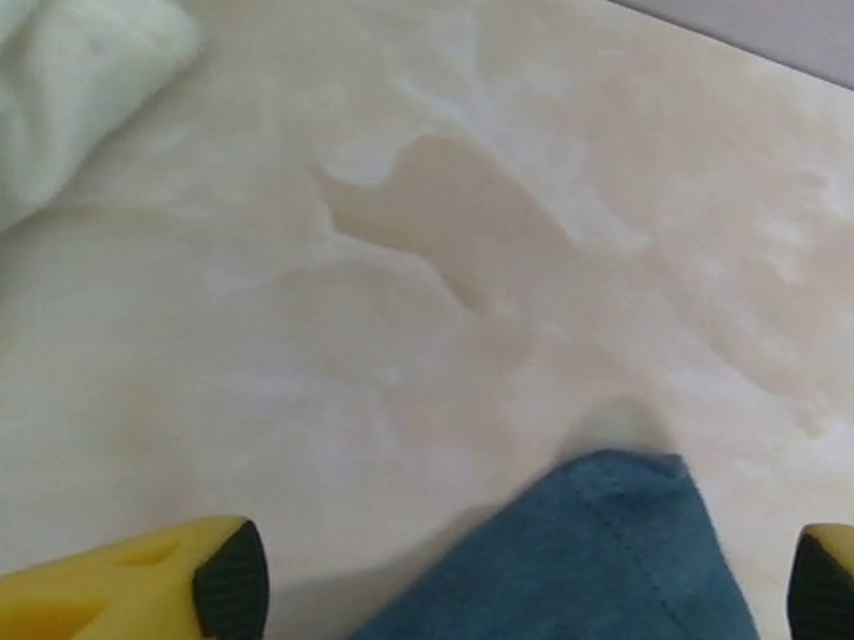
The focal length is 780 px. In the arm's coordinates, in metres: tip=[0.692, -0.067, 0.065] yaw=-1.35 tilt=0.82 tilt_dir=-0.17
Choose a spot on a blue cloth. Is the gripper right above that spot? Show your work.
Blue cloth: pixel (584, 621)
Where the gripper would land: (439, 544)
Offset right in the image ~ 0.022 m
Offset up in the image ~ -0.011 m
Image right, in the arm's axes = (cos(yaw), sin(yaw)) = (cos(-1.35), sin(-1.35)) = (0.219, -0.976)
Image up, in the arm's axes = (-sin(yaw), cos(yaw)) = (0.976, 0.219)
Move = offset right * image right + offset up * image up = 0.022 * (0.219, -0.976) + (-0.011) * (0.976, 0.219) = (-0.006, -0.024) m
Goal = tip + move = (0.692, -0.067) + (-0.006, -0.024) = (0.686, -0.091) m
Length of the move = sqrt((-0.006)**2 + (-0.024)**2) = 0.025 m
Lined up (within 0.02 m)? 0.025 >= 0.02, so no
